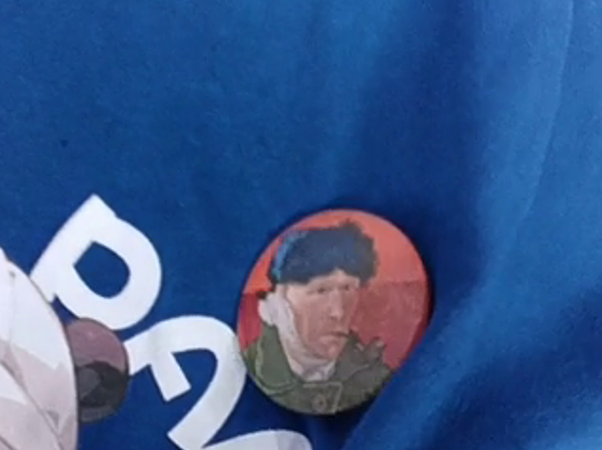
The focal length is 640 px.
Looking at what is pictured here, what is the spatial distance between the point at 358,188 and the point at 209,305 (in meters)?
0.042

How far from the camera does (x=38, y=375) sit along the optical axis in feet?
0.451

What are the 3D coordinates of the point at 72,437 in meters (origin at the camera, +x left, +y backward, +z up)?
(0.051, -0.137, -0.047)

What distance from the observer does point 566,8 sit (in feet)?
0.511

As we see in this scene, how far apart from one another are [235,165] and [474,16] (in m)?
0.068

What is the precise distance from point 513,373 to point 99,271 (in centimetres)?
9.5

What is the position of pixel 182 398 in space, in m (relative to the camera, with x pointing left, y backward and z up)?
(0.026, -0.141, -0.038)

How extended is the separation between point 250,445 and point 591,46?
0.130 m

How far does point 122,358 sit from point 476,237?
0.082 m

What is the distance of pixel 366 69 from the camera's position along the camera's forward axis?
0.150 metres

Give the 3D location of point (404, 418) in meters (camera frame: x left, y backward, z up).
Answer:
(-0.022, -0.134, -0.041)

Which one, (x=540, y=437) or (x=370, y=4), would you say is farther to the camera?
(x=370, y=4)

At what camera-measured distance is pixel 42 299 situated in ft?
0.457

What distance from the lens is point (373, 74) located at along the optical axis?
150mm

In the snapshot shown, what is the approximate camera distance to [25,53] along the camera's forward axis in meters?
0.141

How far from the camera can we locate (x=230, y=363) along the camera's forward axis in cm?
14.3

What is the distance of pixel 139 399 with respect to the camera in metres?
0.140

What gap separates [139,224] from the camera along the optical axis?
5.63 inches

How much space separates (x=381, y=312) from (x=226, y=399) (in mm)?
39
